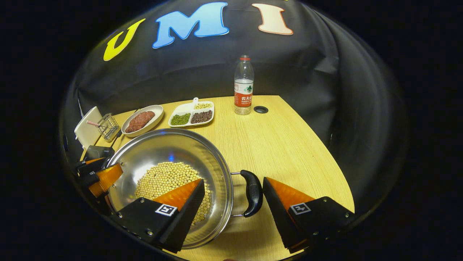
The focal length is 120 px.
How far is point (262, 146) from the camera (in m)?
0.29
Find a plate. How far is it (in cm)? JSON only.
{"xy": [183, 109], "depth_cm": 42.9}
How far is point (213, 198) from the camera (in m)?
0.17
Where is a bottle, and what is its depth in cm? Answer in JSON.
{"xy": [245, 71], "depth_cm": 30.8}
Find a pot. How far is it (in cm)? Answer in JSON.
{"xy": [175, 145], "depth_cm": 23.2}
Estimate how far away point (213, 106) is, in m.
0.43
